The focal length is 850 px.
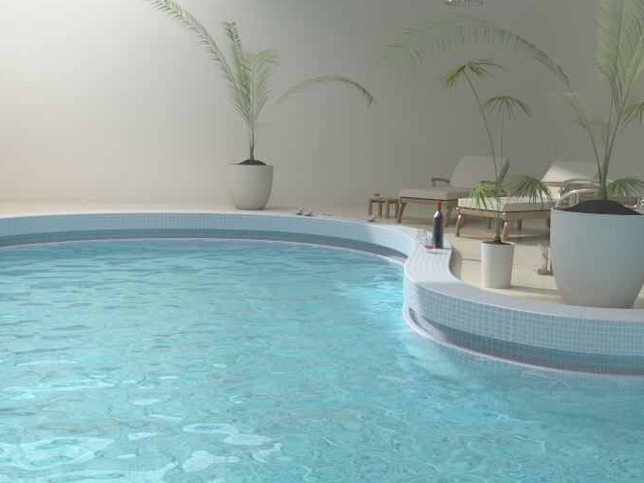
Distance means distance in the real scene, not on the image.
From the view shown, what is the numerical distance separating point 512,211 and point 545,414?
201 inches

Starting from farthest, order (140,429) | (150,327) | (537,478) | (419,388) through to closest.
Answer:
(150,327) > (419,388) > (140,429) > (537,478)

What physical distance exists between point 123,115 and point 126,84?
453 mm

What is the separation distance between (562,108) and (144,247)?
777cm

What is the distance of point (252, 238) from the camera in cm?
1086

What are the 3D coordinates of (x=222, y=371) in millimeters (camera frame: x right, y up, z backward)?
(-559, -732, -4811)

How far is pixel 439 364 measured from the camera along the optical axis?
505cm

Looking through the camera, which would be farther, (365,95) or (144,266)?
(365,95)

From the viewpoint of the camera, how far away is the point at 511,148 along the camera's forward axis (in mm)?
14329

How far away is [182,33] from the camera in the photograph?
41.8ft

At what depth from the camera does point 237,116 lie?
516 inches

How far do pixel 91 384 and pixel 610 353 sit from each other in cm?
289

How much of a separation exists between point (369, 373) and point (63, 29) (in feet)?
30.5

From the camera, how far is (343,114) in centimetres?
1351

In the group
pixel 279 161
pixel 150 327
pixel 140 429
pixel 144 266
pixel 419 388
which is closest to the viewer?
pixel 140 429

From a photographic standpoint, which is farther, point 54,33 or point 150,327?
point 54,33

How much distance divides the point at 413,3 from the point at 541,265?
737cm

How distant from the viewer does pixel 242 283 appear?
7.65m

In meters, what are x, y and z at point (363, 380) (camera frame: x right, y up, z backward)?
(0.23, -0.77, -4.70)

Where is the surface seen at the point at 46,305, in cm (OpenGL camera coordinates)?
(-208, -48, -650)

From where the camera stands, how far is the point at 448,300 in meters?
5.48

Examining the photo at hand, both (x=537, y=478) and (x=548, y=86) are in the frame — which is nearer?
(x=537, y=478)

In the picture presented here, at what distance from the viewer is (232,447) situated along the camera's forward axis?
12.0 feet
